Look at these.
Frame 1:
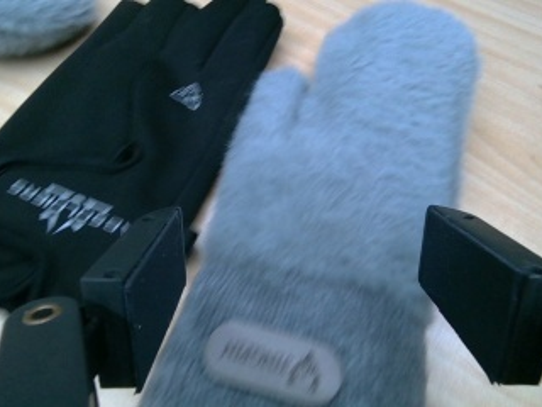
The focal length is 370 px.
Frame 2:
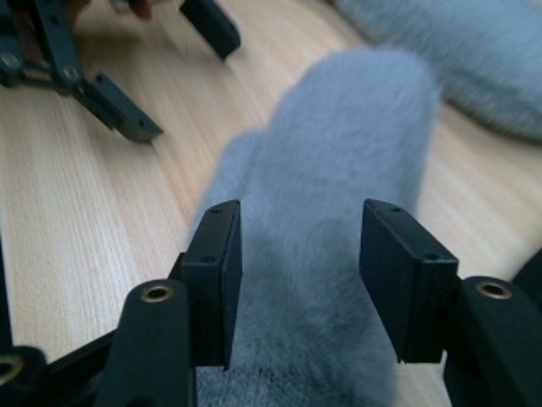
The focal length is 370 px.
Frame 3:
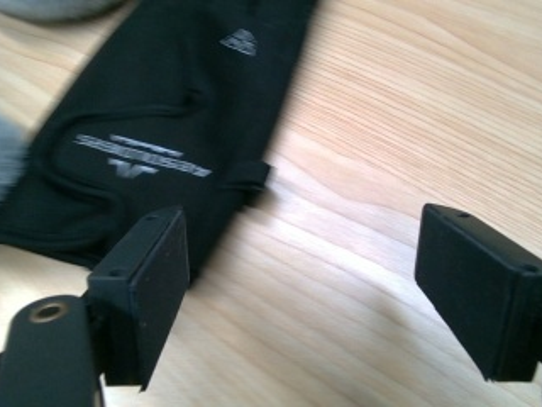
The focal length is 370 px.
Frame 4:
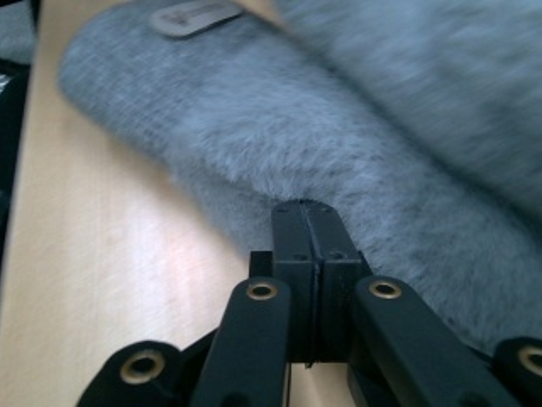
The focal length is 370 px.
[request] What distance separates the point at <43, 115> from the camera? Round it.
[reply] Maybe 7 inches.
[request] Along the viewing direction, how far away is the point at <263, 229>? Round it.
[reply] Maybe 4 inches.
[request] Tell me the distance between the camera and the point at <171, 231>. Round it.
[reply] Roughly 5 inches.
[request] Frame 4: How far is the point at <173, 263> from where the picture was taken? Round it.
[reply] Estimated at 5 inches.
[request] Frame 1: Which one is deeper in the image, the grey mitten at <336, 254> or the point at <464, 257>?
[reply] The grey mitten at <336, 254> sits farther back.
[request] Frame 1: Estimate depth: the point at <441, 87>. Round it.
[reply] I'd say 7 inches.
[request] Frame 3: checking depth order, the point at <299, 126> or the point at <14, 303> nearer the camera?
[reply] That's the point at <14, 303>.
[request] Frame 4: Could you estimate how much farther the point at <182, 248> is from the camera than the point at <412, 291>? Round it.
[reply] About 2 inches further away.
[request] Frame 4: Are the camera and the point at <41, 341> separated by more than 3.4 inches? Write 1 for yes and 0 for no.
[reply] 1
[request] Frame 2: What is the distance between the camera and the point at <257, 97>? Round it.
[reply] 9 inches.
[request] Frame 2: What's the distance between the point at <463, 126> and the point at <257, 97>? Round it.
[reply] roughly 4 inches
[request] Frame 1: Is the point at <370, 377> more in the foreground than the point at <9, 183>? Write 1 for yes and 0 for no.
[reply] 1
